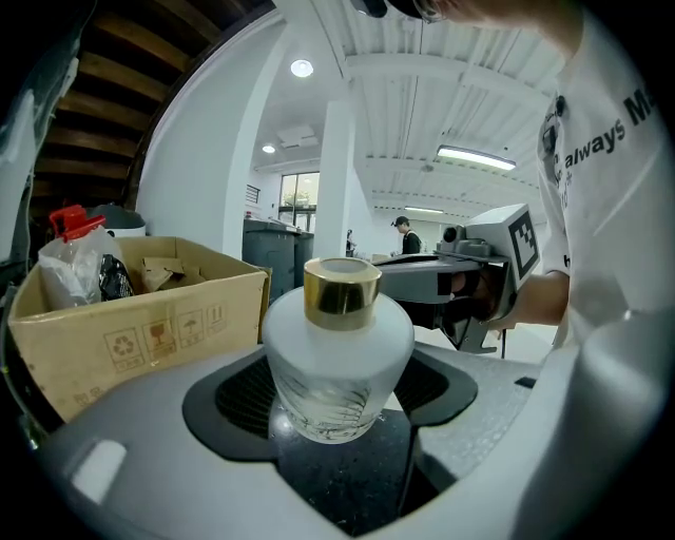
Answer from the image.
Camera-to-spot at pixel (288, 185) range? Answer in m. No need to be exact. 6.5m
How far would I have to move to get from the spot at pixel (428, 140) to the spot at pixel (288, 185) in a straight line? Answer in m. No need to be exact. 6.1m
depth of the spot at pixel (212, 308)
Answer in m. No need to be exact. 0.3m
